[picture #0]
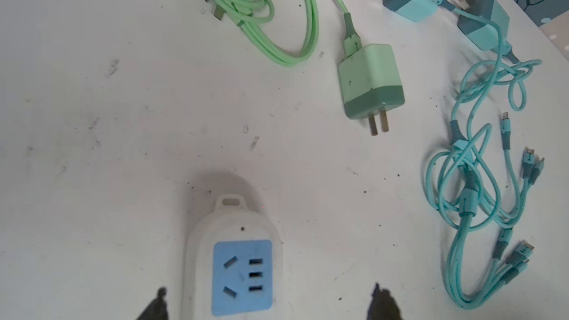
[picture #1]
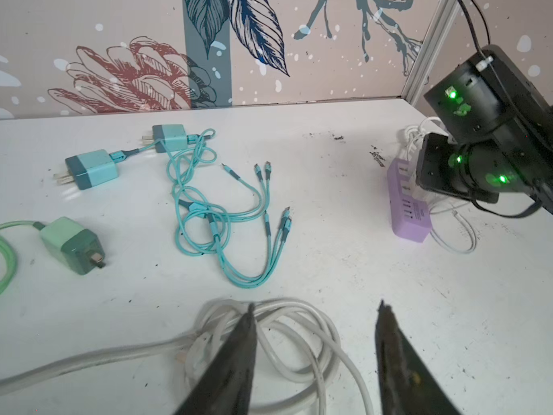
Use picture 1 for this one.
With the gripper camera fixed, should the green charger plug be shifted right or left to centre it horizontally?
Right.
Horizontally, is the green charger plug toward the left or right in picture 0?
Right.
